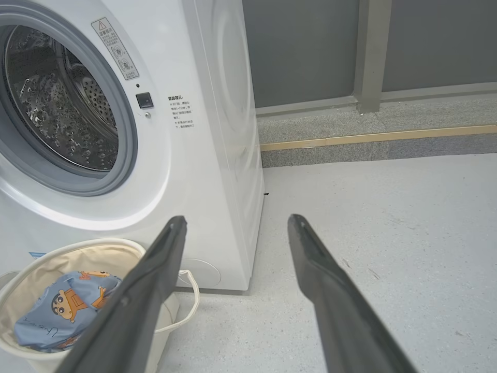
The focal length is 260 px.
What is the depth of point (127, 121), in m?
0.419
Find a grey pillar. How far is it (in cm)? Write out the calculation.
Pixel: (370, 94)
Opposite edges: (356, 55), (386, 57)
Span in pixels = sqrt((386 - 356)^2 + (57 - 55)^2) = 30 px
Real span: about 11.3 cm
Distance from the camera = focal length * real span / span in pixels = 260 * 11.3 / 30 = 97.9 cm
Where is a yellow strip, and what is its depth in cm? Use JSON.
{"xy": [479, 130], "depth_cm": 90.2}
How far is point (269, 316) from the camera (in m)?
0.572
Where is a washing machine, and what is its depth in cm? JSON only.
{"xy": [53, 159], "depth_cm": 57.2}
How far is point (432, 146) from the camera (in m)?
0.961
